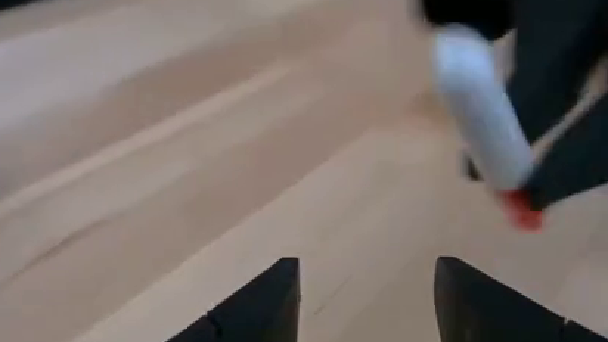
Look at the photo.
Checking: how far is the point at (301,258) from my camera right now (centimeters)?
29.9 cm
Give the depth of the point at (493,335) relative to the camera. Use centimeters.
7.2 cm
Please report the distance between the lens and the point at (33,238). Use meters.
0.262 m
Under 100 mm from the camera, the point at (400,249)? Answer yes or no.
no
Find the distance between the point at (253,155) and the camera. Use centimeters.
33.8 cm
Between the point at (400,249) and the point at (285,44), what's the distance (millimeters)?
206 mm
